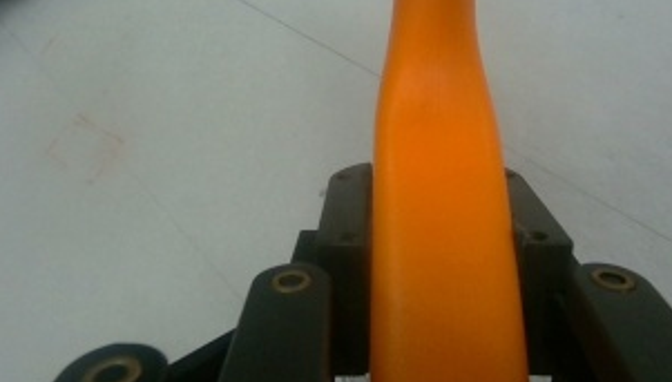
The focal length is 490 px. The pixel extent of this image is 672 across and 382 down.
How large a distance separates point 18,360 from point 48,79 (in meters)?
0.150

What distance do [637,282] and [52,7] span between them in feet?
1.122

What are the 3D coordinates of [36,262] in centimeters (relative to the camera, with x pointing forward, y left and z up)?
(21.5, 12.5, -3.0)

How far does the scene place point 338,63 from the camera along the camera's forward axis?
0.194 metres

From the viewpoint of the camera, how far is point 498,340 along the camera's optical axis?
6.9cm

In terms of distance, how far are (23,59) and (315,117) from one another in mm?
205

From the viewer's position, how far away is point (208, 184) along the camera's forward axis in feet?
0.641

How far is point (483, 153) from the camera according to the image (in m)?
0.083

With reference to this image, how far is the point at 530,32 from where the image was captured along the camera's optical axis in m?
0.165

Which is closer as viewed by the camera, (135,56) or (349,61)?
(349,61)

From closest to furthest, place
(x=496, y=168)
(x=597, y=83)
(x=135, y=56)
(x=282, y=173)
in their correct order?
(x=496, y=168) → (x=597, y=83) → (x=282, y=173) → (x=135, y=56)

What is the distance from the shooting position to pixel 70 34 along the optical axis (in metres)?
0.283

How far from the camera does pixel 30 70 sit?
0.928 feet

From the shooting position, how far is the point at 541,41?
0.530 ft

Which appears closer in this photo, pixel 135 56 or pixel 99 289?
pixel 99 289

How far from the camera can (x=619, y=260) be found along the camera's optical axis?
126mm

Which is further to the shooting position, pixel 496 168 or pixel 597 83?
pixel 597 83

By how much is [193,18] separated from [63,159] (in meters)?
0.091

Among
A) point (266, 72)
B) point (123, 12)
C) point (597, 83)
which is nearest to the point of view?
point (597, 83)

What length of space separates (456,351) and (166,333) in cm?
13.2

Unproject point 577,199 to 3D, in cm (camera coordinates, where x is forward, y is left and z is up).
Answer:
(13.6, -7.1, -0.3)

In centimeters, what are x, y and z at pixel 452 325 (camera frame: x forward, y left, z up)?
(7.1, -1.7, -2.0)

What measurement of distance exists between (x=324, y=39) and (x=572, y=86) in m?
0.101
